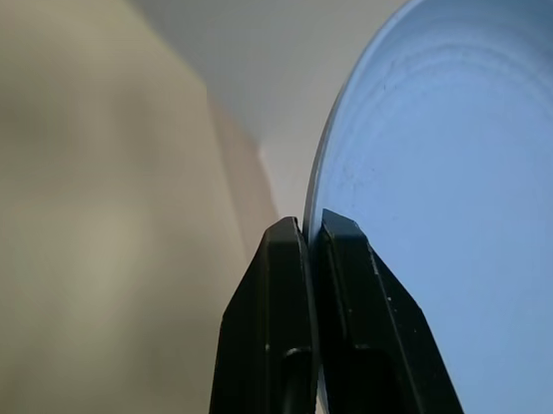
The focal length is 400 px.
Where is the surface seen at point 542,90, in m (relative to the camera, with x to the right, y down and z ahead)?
(0.107, -0.047, 0.159)

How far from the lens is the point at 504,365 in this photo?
0.133 metres

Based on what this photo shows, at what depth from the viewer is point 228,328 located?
6.6cm

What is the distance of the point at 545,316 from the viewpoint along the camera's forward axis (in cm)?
14.4

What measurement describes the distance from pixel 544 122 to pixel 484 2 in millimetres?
60

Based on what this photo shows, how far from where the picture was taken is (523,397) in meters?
0.133

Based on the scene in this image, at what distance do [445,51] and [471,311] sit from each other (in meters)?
0.088

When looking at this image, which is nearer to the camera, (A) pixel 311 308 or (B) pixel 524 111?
(A) pixel 311 308

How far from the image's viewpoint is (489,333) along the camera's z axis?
0.132m

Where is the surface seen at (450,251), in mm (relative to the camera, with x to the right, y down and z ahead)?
(58, 15, 132)

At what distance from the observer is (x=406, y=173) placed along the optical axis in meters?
0.128

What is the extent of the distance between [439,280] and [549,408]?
6.1cm

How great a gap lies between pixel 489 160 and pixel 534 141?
0.096 feet

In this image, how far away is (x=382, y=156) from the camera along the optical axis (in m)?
0.124

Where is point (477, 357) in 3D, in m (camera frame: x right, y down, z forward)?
(0.065, 0.049, 0.128)

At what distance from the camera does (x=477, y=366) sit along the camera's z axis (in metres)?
0.127

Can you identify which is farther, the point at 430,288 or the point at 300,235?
the point at 430,288

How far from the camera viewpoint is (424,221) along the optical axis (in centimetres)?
12.9

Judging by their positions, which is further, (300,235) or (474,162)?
(474,162)

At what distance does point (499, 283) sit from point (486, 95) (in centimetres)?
6.9

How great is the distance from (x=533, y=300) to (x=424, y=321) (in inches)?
4.11
